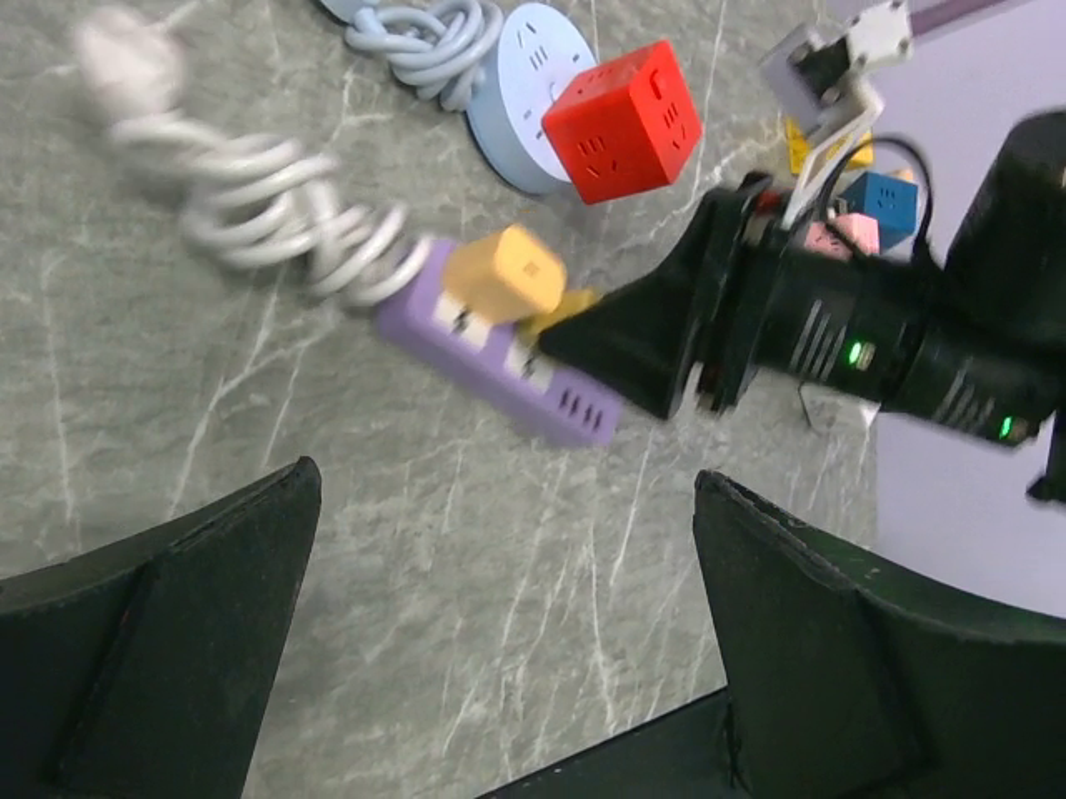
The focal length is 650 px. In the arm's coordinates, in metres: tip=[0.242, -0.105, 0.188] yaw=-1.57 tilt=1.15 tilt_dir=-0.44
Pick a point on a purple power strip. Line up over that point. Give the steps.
Purple power strip: at (553, 400)
Going straight down, the gripper lands at: (230, 470)
Error right in the image ~ 0.159 m
Error up in the image ~ 0.041 m
Image right, in the arm's axes = (cos(yaw), sin(yaw)) = (cos(-1.57), sin(-1.57)) = (0.001, -1.000)
Image up, in the arm's axes = (-sin(yaw), cos(yaw)) = (1.000, 0.001)
Move = error right * image right + error up * image up = 0.159 * (0.001, -1.000) + 0.041 * (1.000, 0.001) = (0.041, -0.159) m
Goal = tip + move = (0.242, -0.105) + (0.041, -0.159) = (0.283, -0.264) m
Distance to move = sqrt(0.041**2 + (-0.159)**2) = 0.164 m
Lined up to begin with (within 0.02 m)? 0.164 >= 0.02, so no
